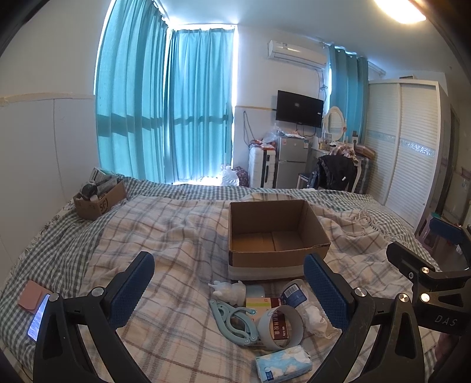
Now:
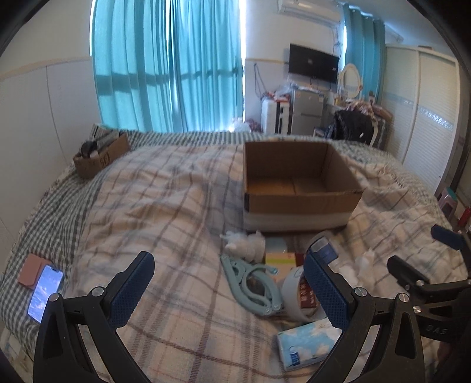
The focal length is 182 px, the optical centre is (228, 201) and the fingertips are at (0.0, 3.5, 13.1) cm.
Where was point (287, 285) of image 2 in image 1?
[262, 323]
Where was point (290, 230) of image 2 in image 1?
[268, 279]
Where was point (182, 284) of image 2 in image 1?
[179, 321]
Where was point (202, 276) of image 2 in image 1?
[195, 315]
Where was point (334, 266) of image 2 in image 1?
[303, 306]
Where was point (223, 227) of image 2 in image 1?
[211, 277]
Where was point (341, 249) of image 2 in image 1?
[310, 293]
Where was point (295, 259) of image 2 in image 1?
[270, 302]
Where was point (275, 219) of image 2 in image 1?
[254, 271]
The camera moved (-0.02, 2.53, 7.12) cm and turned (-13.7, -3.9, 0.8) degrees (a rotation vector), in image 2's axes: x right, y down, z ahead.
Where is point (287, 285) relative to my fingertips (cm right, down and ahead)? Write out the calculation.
Match in image 1: (262, 323)
Lens distortion: too large to triangulate
Depth by eye ≈ 20.4 cm
Right of the camera ≈ 7.4 cm
Down from the camera ≈ 10.6 cm
From the fingertips = (right, down, depth) − fingertips = (7.4, 10.6, 20.4) − (0.0, 3.5, 13.1) = (7.4, 7.1, 7.3) cm
Between the fingers? no
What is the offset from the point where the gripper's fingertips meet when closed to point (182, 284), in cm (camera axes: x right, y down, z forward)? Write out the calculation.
Match in image 1: (179, 321)
Lens distortion: too large to triangulate
Depth by eye ≈ 18.8 cm
Right of the camera ≈ -5.3 cm
Down from the camera ≈ 9.5 cm
From the fingertips = (right, down, depth) − fingertips = (-5.3, 9.5, 18.8) − (0.0, 3.5, 13.1) = (-5.3, 6.0, 5.7) cm
Between the fingers? no
